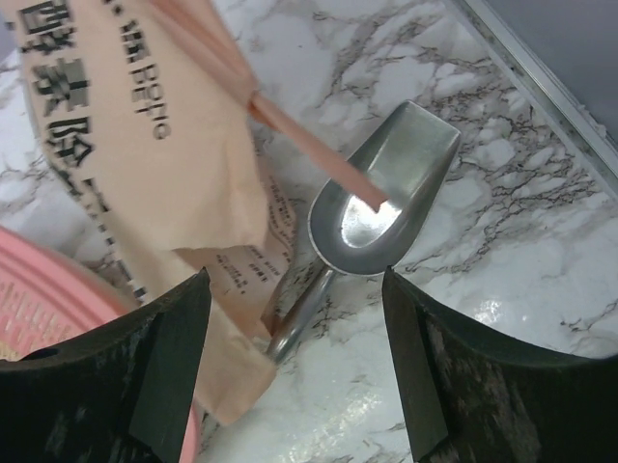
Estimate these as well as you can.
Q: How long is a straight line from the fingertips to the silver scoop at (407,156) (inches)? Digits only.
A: 7.2
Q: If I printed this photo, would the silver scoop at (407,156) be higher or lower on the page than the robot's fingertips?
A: higher
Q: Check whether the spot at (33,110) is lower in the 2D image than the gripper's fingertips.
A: no
